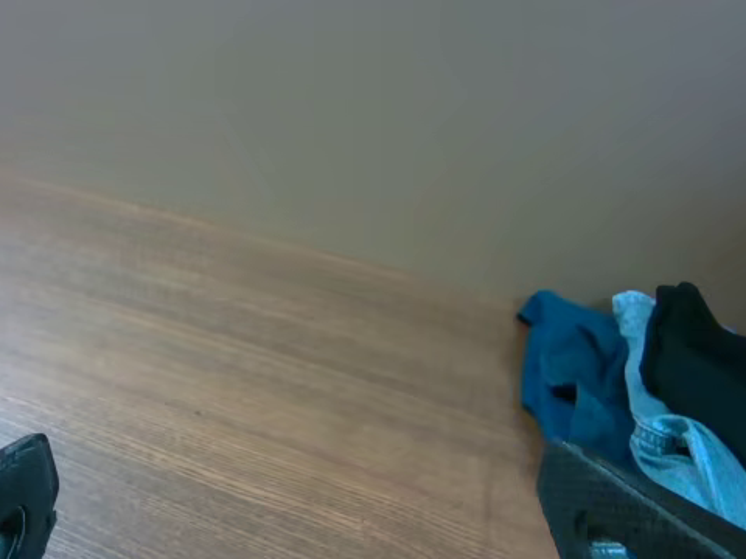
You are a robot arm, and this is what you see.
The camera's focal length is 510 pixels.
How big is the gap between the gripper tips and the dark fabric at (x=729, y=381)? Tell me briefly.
approx 0.441 metres
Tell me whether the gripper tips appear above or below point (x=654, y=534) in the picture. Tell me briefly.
In the picture, the gripper tips are above point (x=654, y=534).
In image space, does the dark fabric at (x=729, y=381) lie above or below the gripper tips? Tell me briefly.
In the picture, the dark fabric at (x=729, y=381) is above the gripper tips.
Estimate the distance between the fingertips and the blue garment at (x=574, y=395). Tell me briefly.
About 0.370 metres.
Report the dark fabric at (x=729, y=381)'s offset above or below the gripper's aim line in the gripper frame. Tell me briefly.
Move 0.163 metres down.
